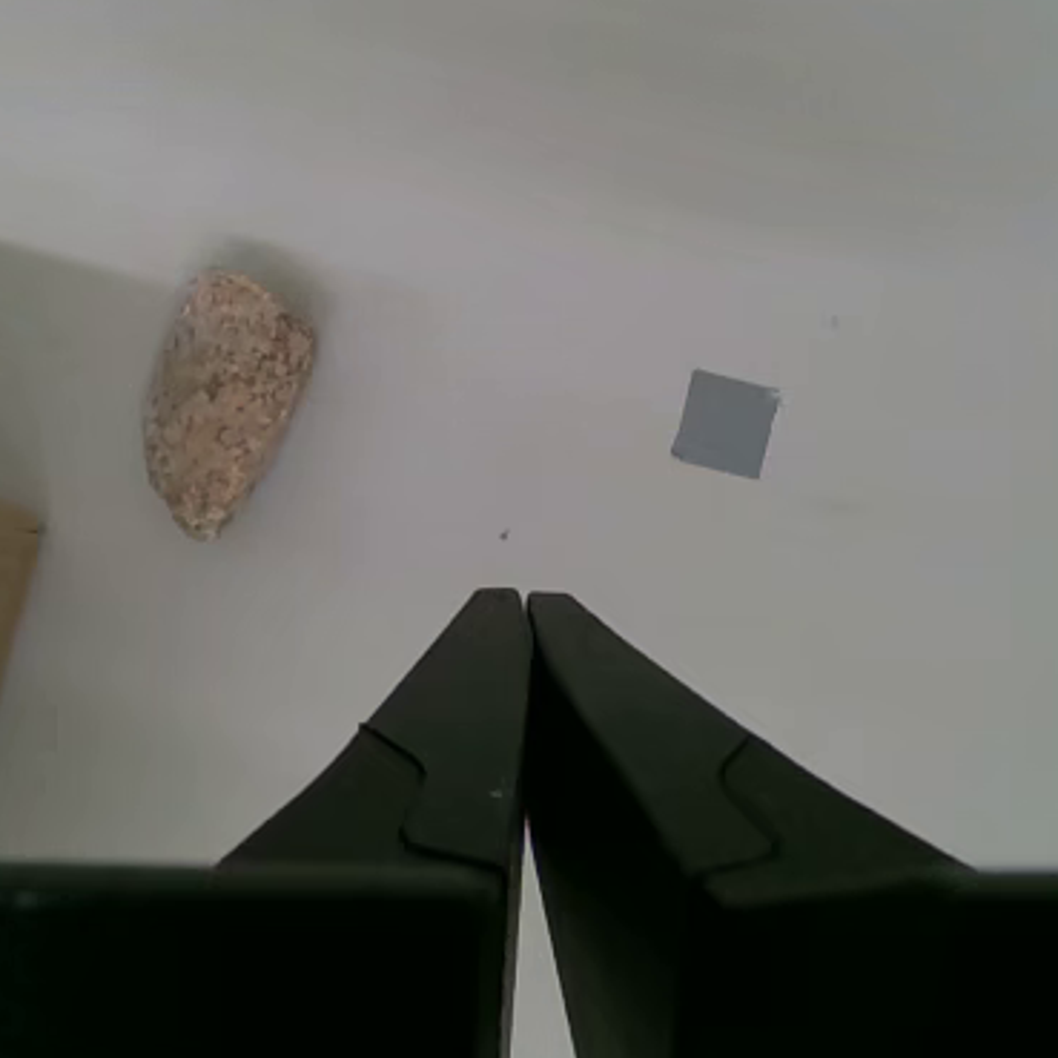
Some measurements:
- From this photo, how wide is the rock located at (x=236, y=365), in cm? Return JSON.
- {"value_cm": 3.9}
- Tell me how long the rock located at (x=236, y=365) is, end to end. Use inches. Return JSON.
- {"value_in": 2.5}
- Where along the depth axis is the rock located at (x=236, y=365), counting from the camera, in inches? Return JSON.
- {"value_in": 11.7}
